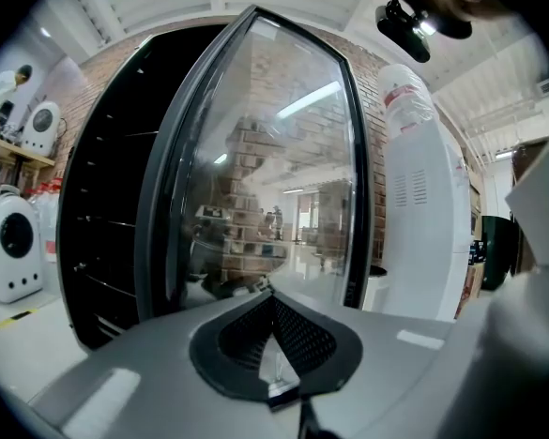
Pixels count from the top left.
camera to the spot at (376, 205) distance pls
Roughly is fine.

approximately 0.67 meters

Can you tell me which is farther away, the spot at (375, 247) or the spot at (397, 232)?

the spot at (375, 247)

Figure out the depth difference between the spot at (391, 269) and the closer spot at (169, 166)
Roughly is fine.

approximately 0.31 meters

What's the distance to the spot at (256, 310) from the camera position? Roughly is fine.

approximately 0.08 meters

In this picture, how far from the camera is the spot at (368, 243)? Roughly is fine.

approximately 0.25 meters

